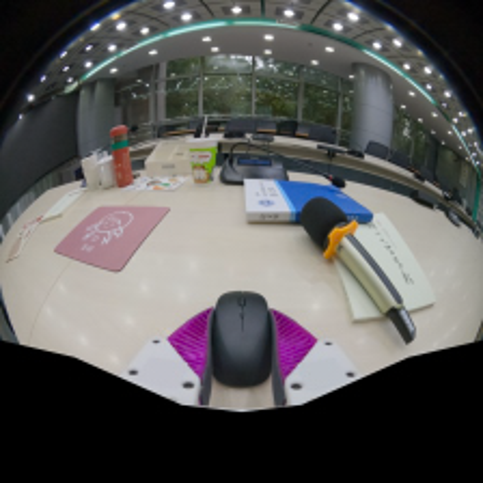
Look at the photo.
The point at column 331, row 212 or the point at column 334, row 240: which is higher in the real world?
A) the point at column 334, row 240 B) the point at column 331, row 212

B) the point at column 331, row 212

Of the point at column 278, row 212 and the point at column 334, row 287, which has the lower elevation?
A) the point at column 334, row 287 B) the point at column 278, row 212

A) the point at column 334, row 287

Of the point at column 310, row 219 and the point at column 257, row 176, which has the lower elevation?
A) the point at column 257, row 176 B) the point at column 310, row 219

A) the point at column 257, row 176

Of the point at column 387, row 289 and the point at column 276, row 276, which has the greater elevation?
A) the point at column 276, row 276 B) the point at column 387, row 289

B) the point at column 387, row 289

